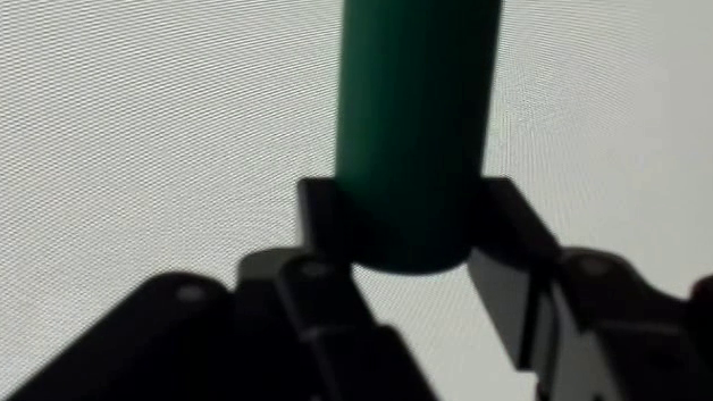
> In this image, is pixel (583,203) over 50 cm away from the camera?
Yes
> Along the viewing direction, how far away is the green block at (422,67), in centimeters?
13.9
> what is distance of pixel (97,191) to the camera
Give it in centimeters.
61.4
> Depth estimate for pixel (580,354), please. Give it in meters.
0.116
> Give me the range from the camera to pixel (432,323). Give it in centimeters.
76.6
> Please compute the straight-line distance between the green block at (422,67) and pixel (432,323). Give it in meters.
0.642
